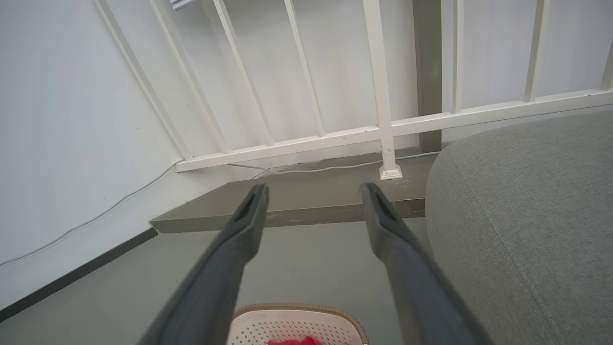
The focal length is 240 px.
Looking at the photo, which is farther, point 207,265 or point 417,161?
point 417,161

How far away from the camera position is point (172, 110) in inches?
35.89

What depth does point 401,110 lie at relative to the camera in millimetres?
930

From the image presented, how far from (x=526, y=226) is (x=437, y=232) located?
6.98 inches

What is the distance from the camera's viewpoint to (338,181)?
0.871 meters

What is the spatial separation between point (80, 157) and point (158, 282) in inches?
20.72

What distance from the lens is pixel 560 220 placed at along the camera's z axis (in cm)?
22.0

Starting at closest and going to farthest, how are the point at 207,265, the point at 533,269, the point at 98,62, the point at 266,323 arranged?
1. the point at 207,265
2. the point at 533,269
3. the point at 266,323
4. the point at 98,62

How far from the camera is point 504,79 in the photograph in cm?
77.1

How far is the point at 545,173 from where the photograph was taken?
10.65 inches

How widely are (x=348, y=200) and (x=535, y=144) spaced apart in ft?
1.626

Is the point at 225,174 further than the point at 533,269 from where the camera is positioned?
Yes

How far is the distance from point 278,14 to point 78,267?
1.264 m

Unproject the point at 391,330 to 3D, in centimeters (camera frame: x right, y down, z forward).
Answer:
(17.5, 32.4, 47.1)

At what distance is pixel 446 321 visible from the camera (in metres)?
0.054

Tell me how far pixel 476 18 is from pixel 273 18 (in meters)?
0.669

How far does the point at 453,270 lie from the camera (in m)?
0.322

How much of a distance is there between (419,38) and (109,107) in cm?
107.5

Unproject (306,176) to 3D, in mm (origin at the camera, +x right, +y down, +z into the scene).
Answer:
(3, 18, 971)

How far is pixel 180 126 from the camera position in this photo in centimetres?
94.3

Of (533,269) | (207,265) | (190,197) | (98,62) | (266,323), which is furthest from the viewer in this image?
(190,197)

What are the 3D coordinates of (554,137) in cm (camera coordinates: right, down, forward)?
(34.6, -4.8, 31.3)

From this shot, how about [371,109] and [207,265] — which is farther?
[371,109]
